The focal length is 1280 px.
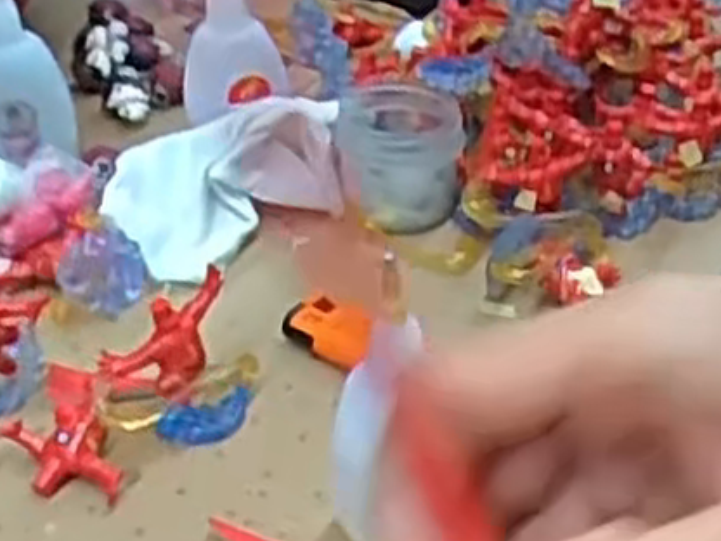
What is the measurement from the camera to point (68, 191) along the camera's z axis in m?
0.549

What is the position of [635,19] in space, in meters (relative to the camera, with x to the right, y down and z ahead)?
(0.124, -0.113, 0.573)

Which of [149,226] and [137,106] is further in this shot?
[137,106]

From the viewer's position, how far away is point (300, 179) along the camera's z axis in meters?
0.558

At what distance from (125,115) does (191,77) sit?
2.26 inches

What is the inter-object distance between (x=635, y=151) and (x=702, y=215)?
0.051 m

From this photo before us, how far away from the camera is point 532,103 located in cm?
57.3

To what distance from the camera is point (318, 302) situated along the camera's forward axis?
1.617 feet

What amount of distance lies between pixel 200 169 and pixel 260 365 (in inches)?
4.80

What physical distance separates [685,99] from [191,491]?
292 mm

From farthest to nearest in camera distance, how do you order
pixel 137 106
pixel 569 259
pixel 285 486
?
1. pixel 137 106
2. pixel 569 259
3. pixel 285 486

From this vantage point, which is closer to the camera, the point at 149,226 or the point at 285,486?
the point at 285,486

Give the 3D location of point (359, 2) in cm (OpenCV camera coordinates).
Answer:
(0.1, -15.0, 73.3)

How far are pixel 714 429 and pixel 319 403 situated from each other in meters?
0.288

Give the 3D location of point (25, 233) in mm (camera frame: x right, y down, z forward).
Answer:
(-131, -14, 536)

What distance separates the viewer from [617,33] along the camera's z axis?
566 millimetres

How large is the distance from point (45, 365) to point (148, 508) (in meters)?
0.077

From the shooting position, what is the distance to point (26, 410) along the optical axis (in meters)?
0.468

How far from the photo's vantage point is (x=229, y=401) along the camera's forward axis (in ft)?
1.507

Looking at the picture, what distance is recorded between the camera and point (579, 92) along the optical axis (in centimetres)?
56.0

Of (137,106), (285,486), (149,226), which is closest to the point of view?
(285,486)

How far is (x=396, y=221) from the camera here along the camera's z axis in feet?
1.812
